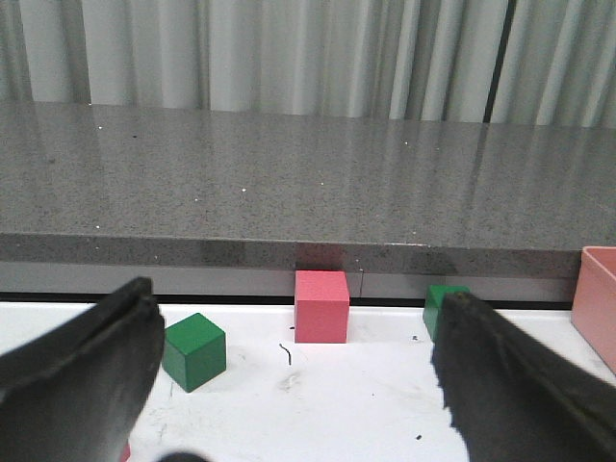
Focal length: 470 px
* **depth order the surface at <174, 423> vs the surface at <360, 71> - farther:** surface at <360, 71>
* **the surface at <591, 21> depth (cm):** 110.9
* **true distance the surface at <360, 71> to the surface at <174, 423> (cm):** 88.3
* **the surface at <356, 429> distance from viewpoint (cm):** 44.1
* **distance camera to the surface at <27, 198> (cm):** 63.3
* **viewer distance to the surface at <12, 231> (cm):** 55.4
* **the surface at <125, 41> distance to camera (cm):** 107.7
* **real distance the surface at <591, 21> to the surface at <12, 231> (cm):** 123.7
